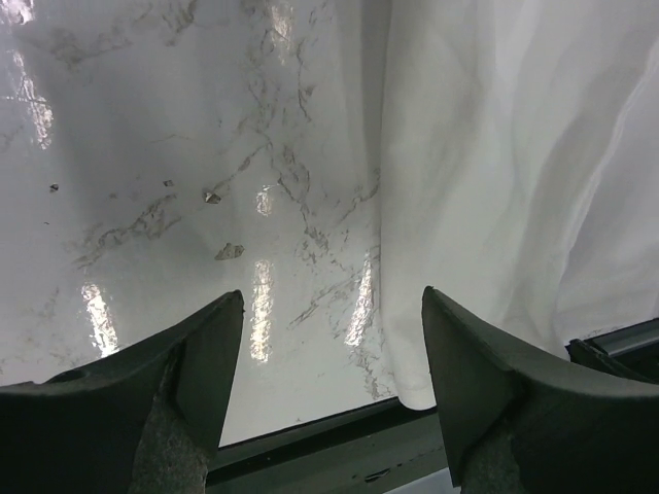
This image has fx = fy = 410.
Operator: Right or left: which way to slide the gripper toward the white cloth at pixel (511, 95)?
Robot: right
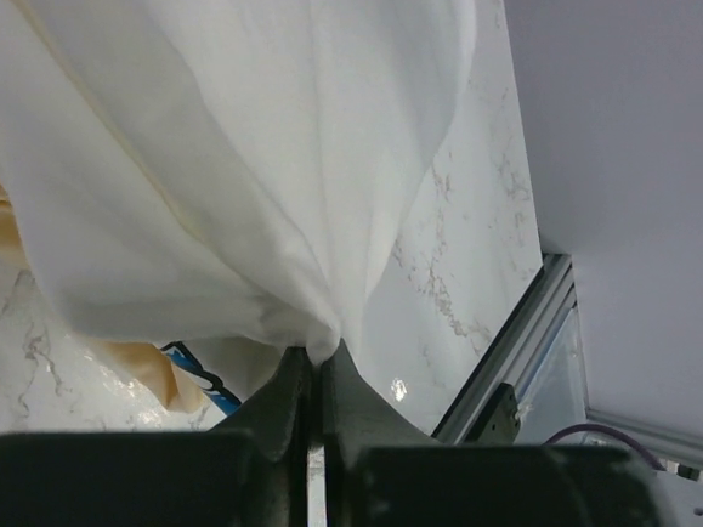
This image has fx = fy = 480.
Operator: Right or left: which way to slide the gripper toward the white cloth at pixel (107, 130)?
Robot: left
